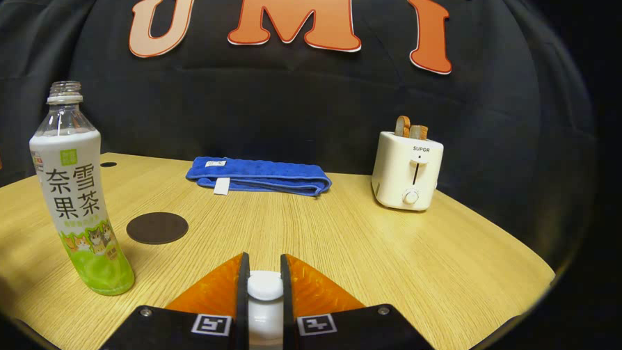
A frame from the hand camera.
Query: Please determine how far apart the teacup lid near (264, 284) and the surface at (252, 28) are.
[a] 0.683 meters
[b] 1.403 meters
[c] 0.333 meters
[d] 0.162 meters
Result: a
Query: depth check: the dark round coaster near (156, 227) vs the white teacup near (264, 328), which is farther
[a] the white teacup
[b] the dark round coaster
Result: b
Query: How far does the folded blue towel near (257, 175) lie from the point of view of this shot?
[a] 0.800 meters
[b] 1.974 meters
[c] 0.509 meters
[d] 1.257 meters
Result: c
